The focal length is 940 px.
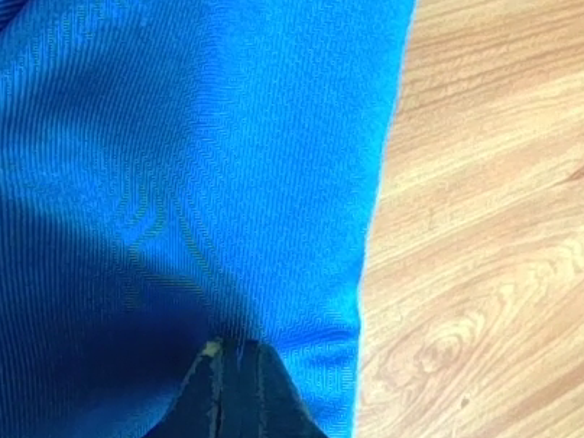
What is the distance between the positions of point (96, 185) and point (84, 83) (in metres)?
0.01

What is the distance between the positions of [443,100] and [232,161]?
5.8 cm

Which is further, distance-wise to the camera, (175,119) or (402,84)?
(402,84)

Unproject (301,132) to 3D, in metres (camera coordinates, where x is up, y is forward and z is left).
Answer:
(0.013, 0.141, -0.001)

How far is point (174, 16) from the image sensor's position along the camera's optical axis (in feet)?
0.38

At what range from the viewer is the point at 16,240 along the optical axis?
0.373ft

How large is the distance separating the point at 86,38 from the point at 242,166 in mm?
33

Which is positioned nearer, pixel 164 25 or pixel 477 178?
pixel 164 25

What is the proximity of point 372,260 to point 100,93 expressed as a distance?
8.0cm

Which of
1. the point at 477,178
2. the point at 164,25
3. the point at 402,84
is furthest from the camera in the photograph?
the point at 477,178

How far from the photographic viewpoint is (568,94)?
0.21 m

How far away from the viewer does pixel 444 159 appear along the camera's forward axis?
184mm

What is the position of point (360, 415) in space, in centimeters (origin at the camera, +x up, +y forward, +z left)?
(-4.2, 20.2, -1.4)

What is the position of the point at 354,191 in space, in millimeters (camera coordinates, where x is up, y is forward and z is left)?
(4, 155, -10)

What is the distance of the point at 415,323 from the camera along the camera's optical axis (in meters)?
0.20

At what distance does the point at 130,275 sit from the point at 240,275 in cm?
2.1

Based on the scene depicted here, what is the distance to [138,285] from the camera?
0.13 m

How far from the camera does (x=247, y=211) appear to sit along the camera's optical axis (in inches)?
5.49

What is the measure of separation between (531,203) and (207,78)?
0.11m

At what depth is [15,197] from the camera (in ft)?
0.37

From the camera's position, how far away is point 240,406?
11.5 centimetres

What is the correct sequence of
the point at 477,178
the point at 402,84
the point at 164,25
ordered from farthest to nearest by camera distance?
the point at 477,178
the point at 402,84
the point at 164,25

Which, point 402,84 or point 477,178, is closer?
point 402,84
